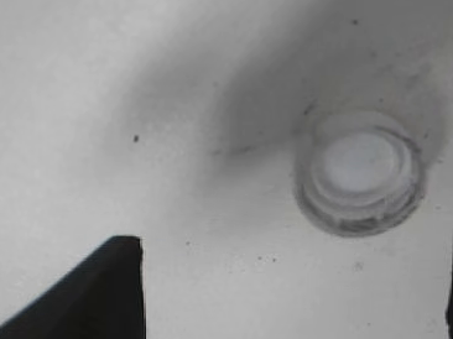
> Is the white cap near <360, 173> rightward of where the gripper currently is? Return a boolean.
true
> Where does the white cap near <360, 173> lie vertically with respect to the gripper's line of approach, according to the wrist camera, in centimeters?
up: 0.9 cm
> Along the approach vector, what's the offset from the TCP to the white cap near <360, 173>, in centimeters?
2.9 cm
